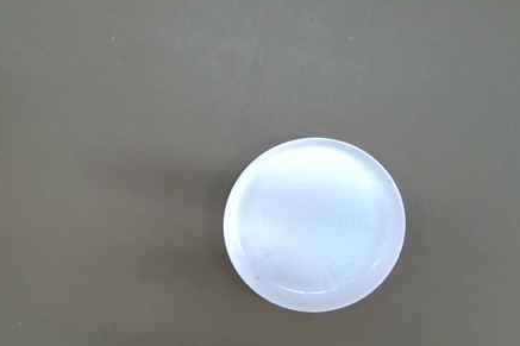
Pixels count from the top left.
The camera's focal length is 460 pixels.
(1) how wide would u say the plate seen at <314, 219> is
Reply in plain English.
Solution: About 0.185 metres across.
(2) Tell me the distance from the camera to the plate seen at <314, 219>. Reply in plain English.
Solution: It's 0.486 metres away.
